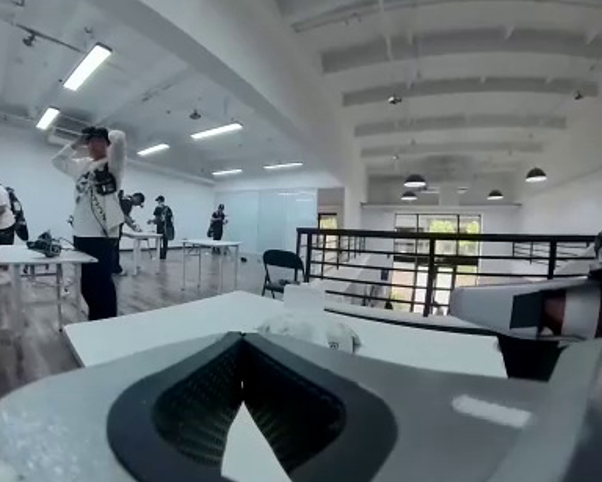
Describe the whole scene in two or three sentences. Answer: A bright, white-walled room with a high ceiling holds several white tables, with a few people standing among them on the left. A black railing runs along the right side, with hanging lamps and large windows beyond it. In the foreground, dark gripper parts sit in front of a white table with a pale, crumpled-looking item on it.
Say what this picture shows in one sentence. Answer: It shows a wide view from a gripper camera over a white table in an open room where several people stand near other white tables.
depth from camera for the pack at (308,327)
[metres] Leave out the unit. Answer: 0.40
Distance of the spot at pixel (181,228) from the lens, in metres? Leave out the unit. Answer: 4.94
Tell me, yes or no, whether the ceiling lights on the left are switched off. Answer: No, the ceiling lights on the left are on.
